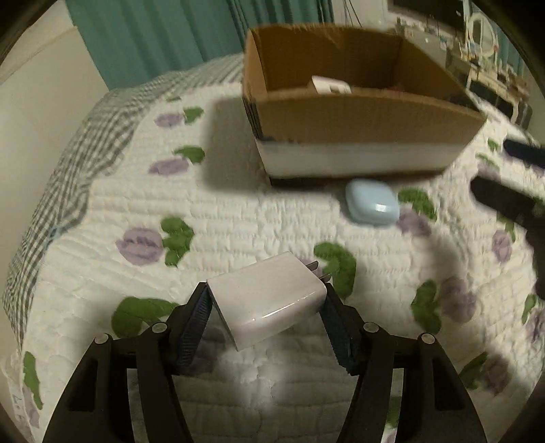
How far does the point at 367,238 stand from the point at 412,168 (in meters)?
0.09

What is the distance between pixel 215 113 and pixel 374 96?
0.714 feet

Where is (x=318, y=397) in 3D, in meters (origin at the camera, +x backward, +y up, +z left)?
(-0.094, -0.098, -0.032)

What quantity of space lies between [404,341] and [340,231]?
107mm

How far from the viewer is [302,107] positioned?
0.353 ft

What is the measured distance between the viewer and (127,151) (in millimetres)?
214

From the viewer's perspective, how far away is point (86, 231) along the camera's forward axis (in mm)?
148

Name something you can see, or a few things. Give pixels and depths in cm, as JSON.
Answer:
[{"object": "white plug-in charger", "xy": [269, 300], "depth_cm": 9.4}]

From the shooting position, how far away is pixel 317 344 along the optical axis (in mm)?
123

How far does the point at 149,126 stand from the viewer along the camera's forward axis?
234mm

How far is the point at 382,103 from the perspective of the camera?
0.323 ft

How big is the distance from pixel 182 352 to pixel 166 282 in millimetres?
84

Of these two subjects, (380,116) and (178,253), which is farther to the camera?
(178,253)

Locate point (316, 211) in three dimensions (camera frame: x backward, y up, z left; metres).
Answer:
(-0.172, 0.018, -0.044)

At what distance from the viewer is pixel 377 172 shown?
0.547 feet

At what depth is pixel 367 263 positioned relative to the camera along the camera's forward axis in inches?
5.75

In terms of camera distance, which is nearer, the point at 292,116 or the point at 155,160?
the point at 292,116

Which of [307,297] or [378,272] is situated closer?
[307,297]
